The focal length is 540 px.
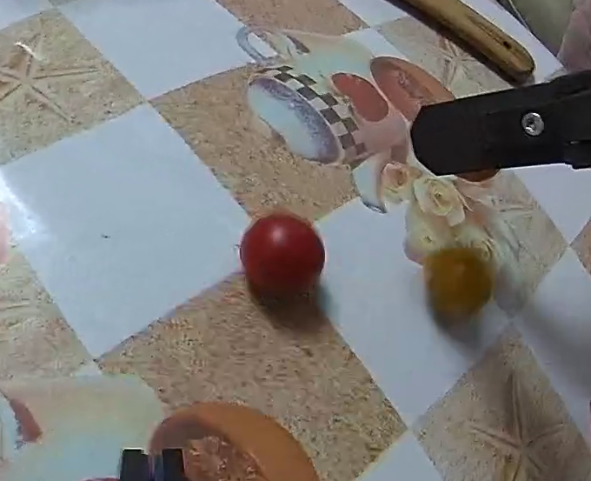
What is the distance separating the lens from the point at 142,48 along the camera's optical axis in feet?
0.608

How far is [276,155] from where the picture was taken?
0.585ft

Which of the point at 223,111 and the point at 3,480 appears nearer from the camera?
the point at 3,480

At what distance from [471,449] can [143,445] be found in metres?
0.099

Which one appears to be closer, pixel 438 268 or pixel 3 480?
pixel 3 480

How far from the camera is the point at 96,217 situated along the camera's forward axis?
14.4cm

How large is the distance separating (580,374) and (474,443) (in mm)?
66

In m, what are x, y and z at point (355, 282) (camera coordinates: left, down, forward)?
(-0.018, 0.012, 0.164)

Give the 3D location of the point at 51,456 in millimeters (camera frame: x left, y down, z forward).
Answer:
(56, 51, 109)

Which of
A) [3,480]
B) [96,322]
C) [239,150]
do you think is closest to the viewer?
[3,480]

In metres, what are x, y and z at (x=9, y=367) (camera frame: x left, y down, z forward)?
(0.070, 0.031, 0.116)

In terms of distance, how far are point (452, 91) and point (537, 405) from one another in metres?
0.141

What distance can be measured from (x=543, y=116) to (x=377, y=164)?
8.8cm

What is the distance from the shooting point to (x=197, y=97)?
0.592 ft

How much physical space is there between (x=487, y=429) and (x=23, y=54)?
0.202m

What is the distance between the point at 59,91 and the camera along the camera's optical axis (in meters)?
0.164

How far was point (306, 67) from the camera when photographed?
20.9 cm

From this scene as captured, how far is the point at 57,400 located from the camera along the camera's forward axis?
11.6 centimetres

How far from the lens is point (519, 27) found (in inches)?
11.62

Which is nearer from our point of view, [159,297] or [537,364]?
[159,297]

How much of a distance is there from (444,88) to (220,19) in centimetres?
10.4

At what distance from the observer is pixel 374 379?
15.0 cm

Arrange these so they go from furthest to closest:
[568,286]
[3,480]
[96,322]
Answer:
[568,286]
[96,322]
[3,480]
